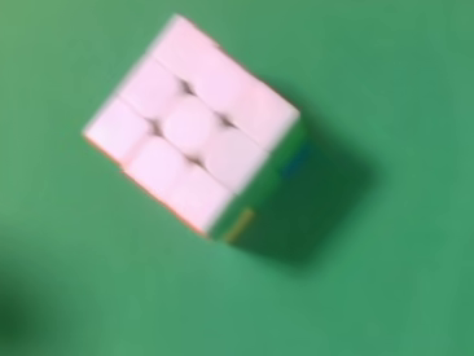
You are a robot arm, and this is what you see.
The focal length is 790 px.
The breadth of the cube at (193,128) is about 7 cm.
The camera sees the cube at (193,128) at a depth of 29 cm.
